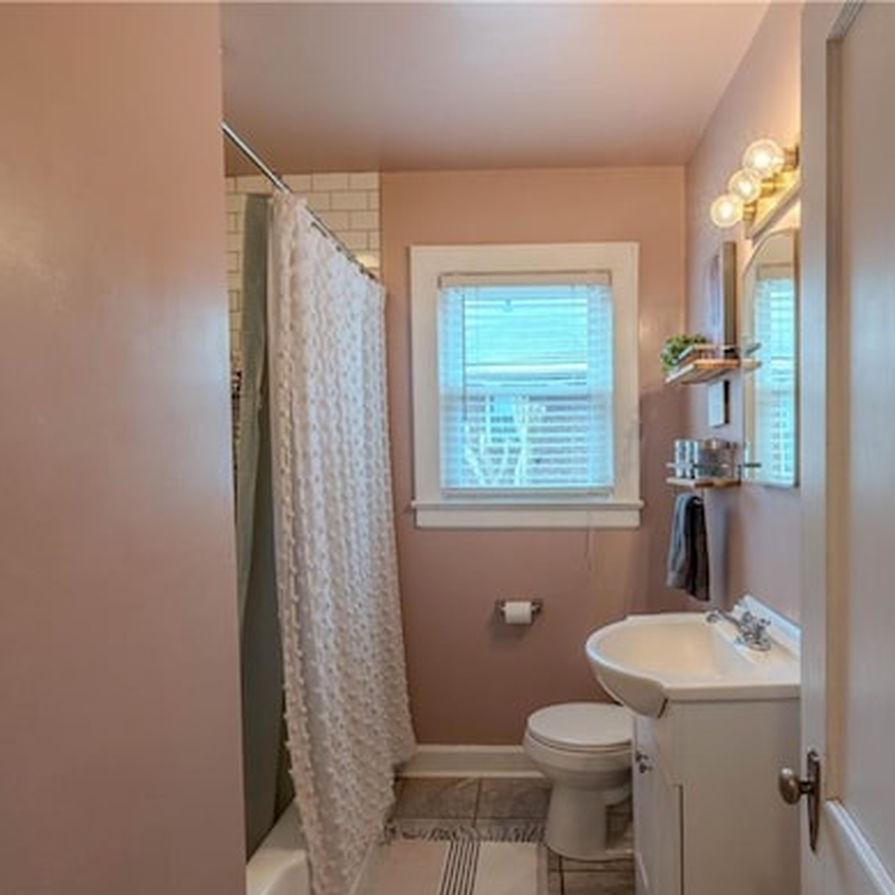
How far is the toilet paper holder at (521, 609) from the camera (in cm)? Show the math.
Endpoints: (494, 610), (542, 610)
Actual size ≈ 20.0 cm
Size in pixels = 542 - 494 = 48 px
Focal length ≈ 710 px
Depth = focal length × actual size / size in pixels = 710 × 20.0 / 48 = 295.8 cm
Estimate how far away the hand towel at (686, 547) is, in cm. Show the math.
Endpoints: (689, 492), (689, 596)
Actual size ≈ 35.3 cm
Size in pixels = 596 - 492 = 104 px
Depth = focal length × actual size / size in pixels = 710 × 35.3 / 104 = 241.0 cm
